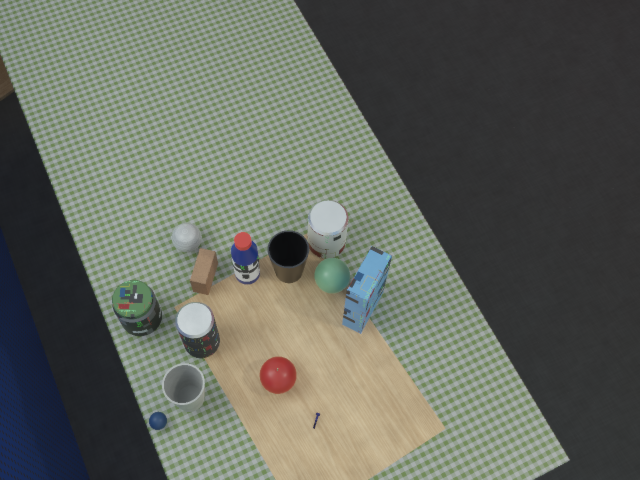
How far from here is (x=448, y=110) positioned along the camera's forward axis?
270.1 centimetres

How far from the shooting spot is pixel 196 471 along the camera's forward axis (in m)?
1.401

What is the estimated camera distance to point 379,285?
1.426 metres

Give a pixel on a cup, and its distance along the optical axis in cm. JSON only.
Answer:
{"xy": [184, 386], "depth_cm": 145.9}

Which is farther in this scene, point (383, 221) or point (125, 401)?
point (125, 401)

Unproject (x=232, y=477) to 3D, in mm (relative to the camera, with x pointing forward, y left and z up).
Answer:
(1398, 150, -406)

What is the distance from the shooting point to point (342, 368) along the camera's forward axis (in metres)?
1.485

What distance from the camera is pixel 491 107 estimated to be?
106.71 inches

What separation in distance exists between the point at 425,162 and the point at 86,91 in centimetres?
121.3

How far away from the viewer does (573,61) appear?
9.186 ft

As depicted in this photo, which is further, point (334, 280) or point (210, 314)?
point (334, 280)

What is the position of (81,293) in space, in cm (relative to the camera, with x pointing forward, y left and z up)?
(239.5, 69.9, -15.7)

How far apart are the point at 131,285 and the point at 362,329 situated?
423 millimetres

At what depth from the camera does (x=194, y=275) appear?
1.496 metres

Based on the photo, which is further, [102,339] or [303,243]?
[102,339]

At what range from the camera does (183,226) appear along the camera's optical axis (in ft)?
5.057

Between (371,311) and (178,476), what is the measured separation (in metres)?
0.447

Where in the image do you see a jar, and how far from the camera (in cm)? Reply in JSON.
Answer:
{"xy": [136, 308], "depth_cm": 141.9}

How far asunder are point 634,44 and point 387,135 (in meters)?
0.954
